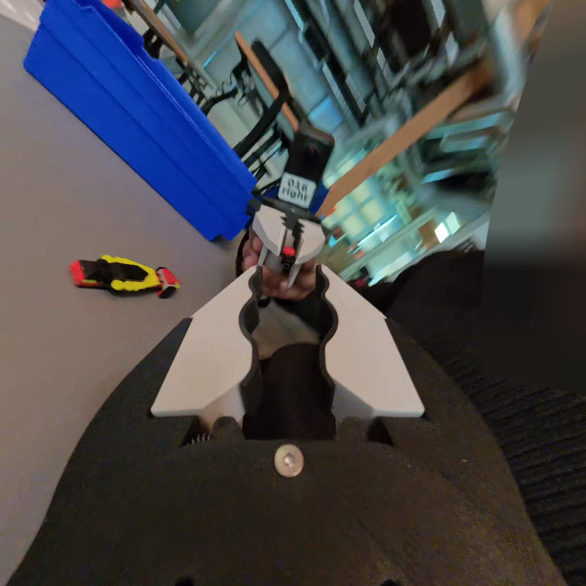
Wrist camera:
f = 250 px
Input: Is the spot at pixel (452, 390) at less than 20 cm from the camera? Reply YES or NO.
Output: YES
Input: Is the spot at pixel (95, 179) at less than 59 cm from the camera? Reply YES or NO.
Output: YES
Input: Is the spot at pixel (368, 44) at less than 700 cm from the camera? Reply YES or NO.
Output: YES
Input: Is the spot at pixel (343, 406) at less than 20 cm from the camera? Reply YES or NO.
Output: YES
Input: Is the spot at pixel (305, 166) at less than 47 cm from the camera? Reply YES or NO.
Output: YES
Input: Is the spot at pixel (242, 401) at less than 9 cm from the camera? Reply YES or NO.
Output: YES
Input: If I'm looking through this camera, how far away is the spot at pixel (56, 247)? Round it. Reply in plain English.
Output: The range from the camera to the spot at pixel (56, 247) is 18 cm.
